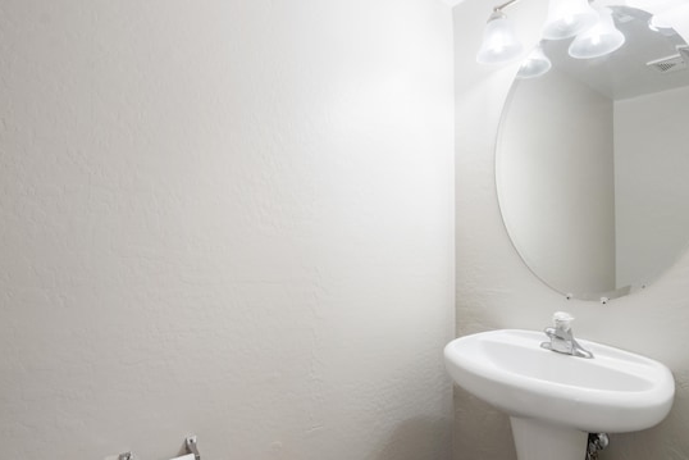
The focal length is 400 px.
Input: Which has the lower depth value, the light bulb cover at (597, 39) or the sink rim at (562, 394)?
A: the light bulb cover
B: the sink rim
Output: B
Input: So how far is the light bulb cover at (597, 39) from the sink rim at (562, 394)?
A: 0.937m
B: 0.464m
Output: A
